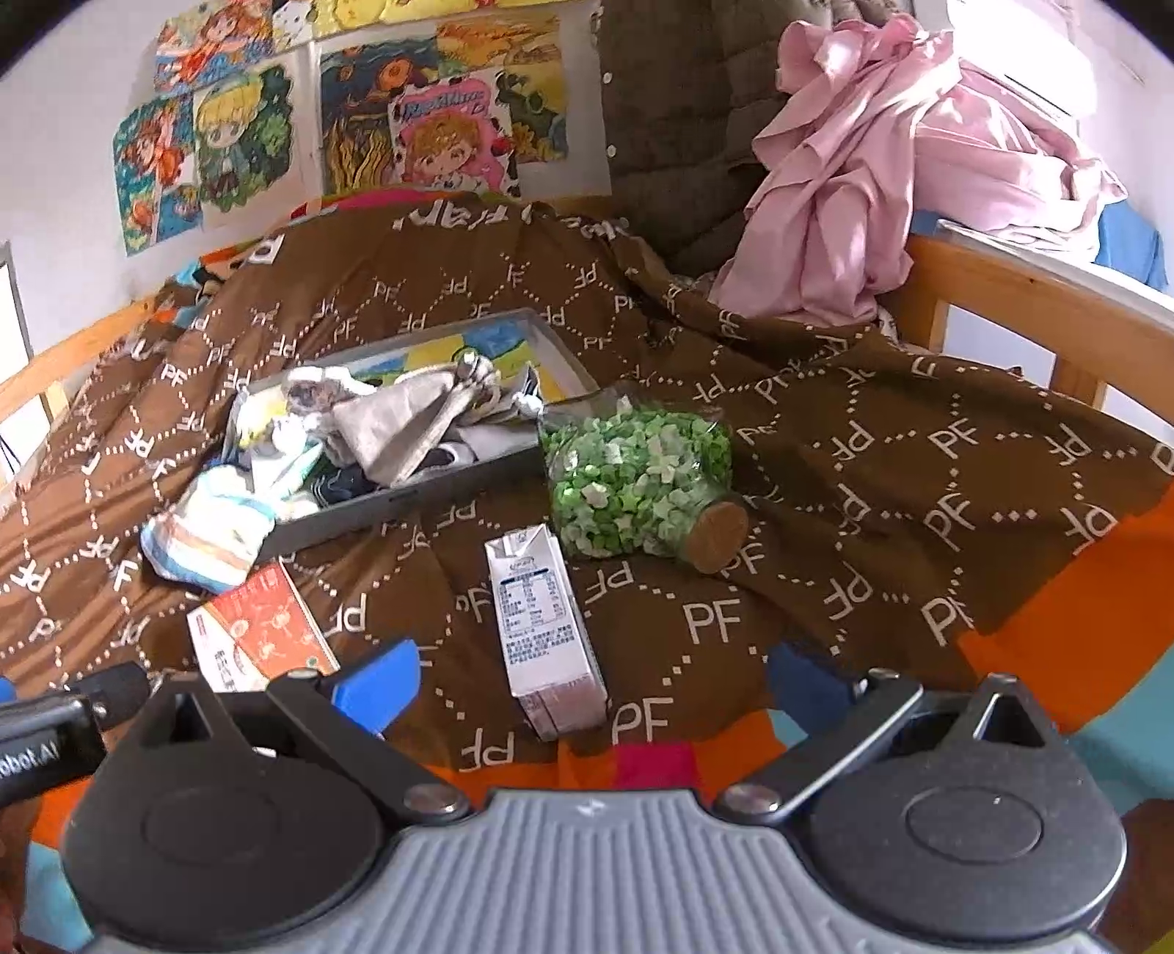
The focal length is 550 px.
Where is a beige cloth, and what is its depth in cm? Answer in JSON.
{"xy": [389, 430], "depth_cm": 42.0}
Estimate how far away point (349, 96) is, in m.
0.798
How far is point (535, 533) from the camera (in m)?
0.315
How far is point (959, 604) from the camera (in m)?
0.209
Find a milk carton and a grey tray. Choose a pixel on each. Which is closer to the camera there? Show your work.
Milk carton: at (540, 624), depth ≈ 26.2 cm
Grey tray: at (389, 507), depth ≈ 39.1 cm
Compare the depths: 26.2 < 39.1
Closer to the camera: milk carton
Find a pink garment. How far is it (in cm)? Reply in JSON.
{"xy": [881, 162], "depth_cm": 37.3}
